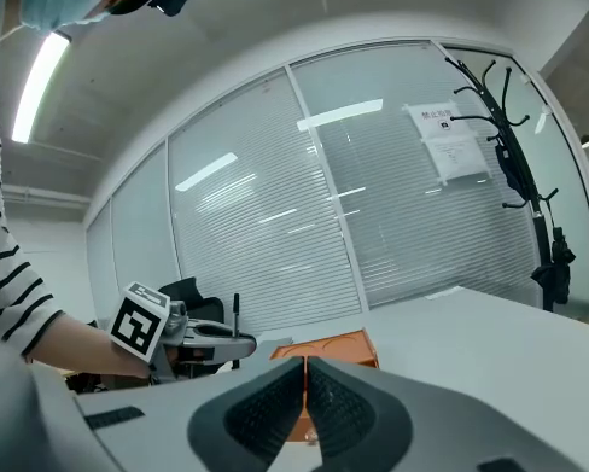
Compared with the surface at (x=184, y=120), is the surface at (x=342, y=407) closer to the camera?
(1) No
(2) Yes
(2)

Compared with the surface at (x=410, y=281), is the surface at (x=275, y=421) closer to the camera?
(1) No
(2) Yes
(2)

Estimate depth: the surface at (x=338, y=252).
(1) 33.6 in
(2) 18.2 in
(1)

